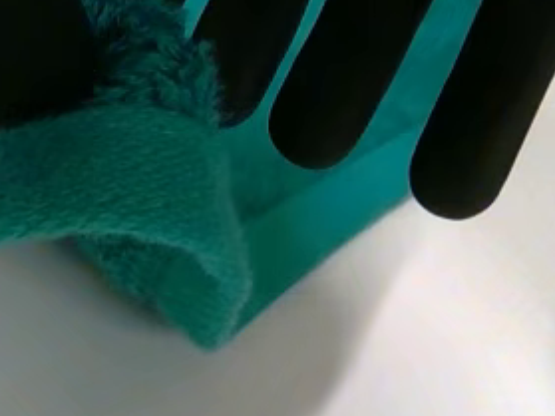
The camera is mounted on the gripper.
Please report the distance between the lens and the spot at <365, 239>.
21.6 centimetres
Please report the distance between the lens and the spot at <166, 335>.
15.8 centimetres
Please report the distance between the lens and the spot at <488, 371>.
20.2 centimetres
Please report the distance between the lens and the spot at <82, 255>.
16.0 centimetres
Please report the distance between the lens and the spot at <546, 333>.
22.9 centimetres
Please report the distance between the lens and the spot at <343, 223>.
21.4 centimetres
